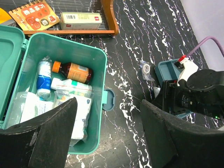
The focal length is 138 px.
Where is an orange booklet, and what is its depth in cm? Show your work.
Location: (35, 15)
Edges: (17, 24), (52, 10)
Size in pixels = sqrt((52 - 17)**2 + (24 - 10)**2) = 38 px
Physical size ~ 10.5 cm
Depth = focal length * physical size / size in pixels = 138 * 10.5 / 38 = 38.1 cm
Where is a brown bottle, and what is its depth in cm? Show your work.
Location: (75, 71)
Edges: (53, 65), (92, 77)
Size in pixels = sqrt((92 - 53)**2 + (77 - 65)**2) = 41 px
Physical size ~ 10.1 cm
Depth = focal length * physical size / size in pixels = 138 * 10.1 / 41 = 34.0 cm
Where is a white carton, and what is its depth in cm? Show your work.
Location: (81, 21)
Edges: (60, 21), (101, 21)
Size in pixels = 101 - 60 = 41 px
Physical size ~ 12.0 cm
Depth = focal length * physical size / size in pixels = 138 * 12.0 / 41 = 40.4 cm
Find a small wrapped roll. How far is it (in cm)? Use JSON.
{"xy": [146, 68], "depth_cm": 50.5}
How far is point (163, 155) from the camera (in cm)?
8.4
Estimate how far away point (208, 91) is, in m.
0.258
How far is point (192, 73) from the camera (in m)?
0.358
